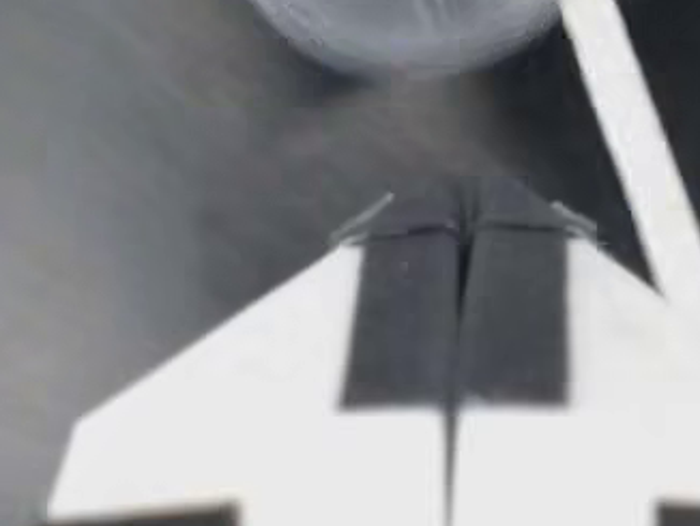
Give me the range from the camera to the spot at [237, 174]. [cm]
26.3cm
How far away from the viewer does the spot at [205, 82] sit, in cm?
26.9cm
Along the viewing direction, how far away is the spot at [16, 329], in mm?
280mm
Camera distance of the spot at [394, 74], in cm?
25.2cm
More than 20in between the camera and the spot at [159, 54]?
no
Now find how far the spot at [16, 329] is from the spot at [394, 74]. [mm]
93mm
